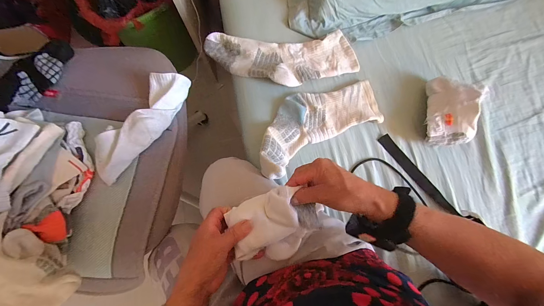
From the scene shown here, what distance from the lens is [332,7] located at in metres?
0.538

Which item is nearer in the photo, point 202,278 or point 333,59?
point 202,278

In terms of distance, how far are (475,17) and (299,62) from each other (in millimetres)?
509

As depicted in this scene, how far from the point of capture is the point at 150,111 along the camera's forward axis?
0.466 m

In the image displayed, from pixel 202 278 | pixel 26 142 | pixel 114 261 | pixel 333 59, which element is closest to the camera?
pixel 202 278

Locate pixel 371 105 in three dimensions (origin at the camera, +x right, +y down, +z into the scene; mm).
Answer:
(229, -109, 526)

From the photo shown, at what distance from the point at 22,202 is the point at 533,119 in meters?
1.073

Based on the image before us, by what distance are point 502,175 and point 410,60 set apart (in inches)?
12.89

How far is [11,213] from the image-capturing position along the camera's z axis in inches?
15.14

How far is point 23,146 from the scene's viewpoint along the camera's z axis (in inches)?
15.55

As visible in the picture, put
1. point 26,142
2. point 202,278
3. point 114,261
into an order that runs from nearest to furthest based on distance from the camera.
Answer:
point 202,278 < point 26,142 < point 114,261

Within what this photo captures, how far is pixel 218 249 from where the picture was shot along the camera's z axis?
31.0 cm

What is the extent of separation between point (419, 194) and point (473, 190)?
123 mm

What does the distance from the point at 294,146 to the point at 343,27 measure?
0.348m

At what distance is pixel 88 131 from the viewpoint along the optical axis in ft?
1.645

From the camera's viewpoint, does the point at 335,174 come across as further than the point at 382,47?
No

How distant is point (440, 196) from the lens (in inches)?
19.01

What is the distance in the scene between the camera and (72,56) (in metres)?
0.544

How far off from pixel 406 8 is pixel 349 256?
2.039 feet

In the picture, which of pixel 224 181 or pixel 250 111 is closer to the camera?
pixel 224 181

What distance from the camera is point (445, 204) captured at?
479mm

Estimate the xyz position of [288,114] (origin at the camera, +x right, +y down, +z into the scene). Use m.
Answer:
(0.037, -0.084, 0.499)

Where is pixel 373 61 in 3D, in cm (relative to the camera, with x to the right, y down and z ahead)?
(25.2, -22.8, 56.8)
